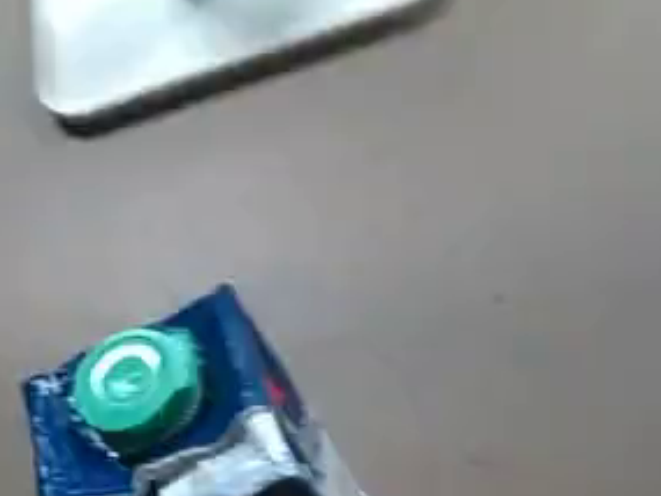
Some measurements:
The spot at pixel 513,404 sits 40.8 centimeters from the camera.
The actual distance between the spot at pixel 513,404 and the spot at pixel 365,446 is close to 6.9 centimeters.
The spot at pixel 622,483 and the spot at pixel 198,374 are 22.9 centimeters apart.
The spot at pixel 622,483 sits 37.7 centimeters from the camera.
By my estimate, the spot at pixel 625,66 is 51.2 centimeters from the camera.
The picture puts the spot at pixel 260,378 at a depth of 21.7 centimeters.
